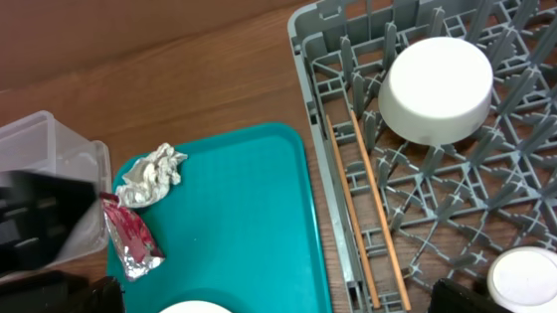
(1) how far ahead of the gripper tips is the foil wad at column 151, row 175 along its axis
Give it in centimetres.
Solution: 34.9 centimetres
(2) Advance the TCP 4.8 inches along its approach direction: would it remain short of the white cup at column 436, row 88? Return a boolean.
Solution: true
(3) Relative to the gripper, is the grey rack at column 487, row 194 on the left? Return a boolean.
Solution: false
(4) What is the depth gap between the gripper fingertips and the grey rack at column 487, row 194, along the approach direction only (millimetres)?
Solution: 247 millimetres
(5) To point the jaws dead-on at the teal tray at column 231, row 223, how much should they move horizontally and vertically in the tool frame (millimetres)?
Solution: 62 millimetres to the left and 168 millimetres down
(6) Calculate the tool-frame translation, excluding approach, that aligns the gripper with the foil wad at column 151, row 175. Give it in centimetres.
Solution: 18.0 centimetres to the left and 11.8 centimetres down
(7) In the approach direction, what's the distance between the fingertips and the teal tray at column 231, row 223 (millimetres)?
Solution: 302 millimetres
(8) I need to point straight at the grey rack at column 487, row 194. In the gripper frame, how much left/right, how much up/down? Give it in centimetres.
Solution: 23.4 centimetres to the right and 9.4 centimetres down
